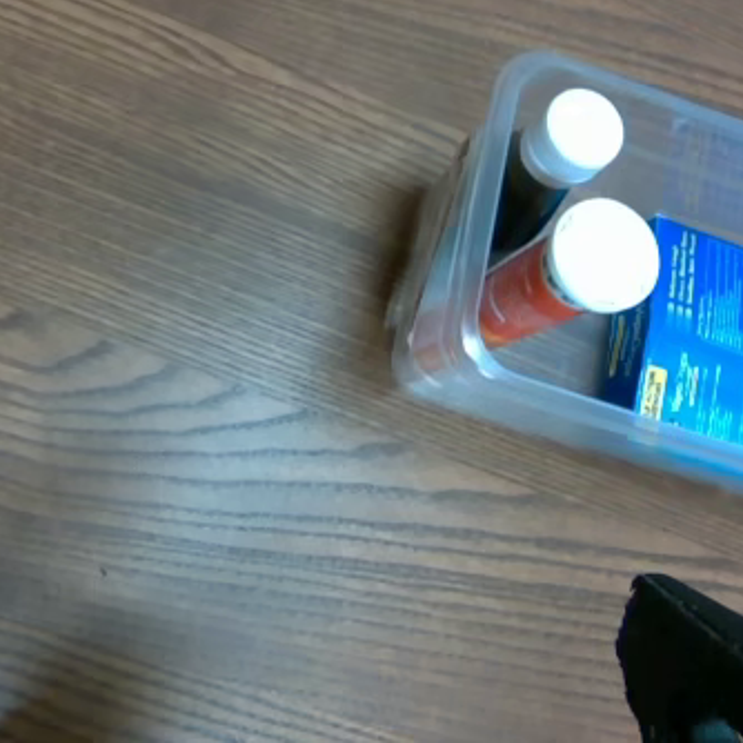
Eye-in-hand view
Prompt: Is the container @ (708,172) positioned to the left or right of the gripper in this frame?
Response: right

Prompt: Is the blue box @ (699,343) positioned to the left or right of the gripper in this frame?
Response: right

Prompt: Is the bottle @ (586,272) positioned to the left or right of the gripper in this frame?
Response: right

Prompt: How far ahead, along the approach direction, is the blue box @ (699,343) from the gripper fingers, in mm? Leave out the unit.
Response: 230

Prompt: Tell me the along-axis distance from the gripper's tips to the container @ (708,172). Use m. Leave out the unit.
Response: 0.237

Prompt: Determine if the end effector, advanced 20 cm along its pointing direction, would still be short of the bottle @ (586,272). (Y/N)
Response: N.

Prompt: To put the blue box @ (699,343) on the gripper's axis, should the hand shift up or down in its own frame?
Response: down

